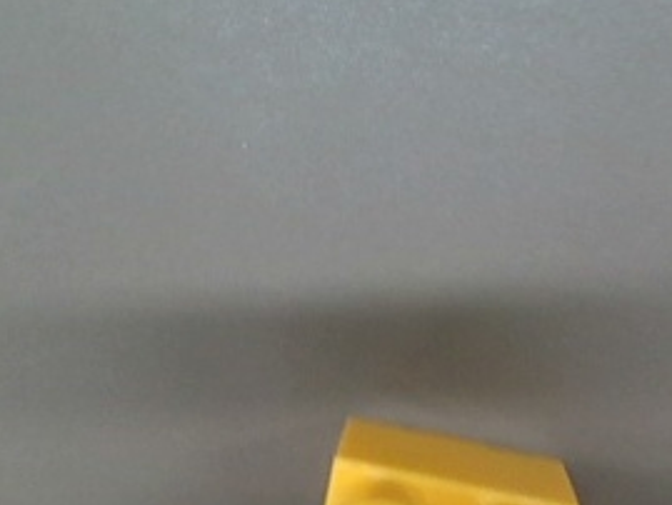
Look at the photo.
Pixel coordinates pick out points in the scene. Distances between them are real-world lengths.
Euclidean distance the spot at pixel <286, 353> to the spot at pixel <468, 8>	10.3 cm
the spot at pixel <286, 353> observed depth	26.7 cm
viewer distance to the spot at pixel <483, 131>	25.6 cm
